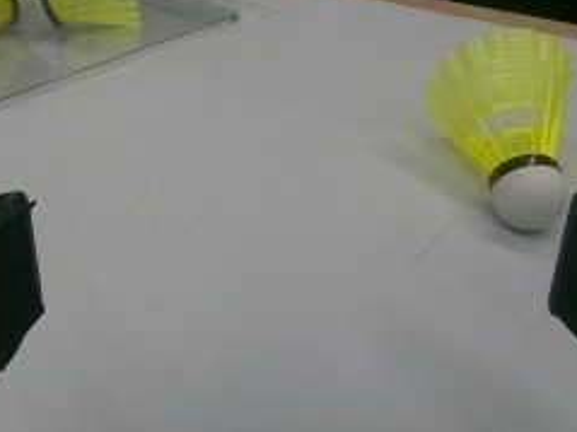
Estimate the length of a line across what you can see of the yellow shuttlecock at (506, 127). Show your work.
True span ≈ 4.9 cm
Edges: (439, 125), (557, 130)
Apparent span = √((557 − 439)² + (130 − 125)²) = 118 px
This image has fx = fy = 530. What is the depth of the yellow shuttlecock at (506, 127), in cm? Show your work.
Depth = focal length × true span ÷ apparent span = 530 × 4.9 ÷ 118 = 22.0 cm
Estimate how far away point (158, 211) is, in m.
0.229
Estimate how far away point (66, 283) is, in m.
0.195
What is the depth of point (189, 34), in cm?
40.7
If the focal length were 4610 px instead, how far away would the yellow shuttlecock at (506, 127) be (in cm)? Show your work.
Depth = focal length × true span ÷ apparent span = 4610 × 4.9 ÷ 118 = 191.4 cm
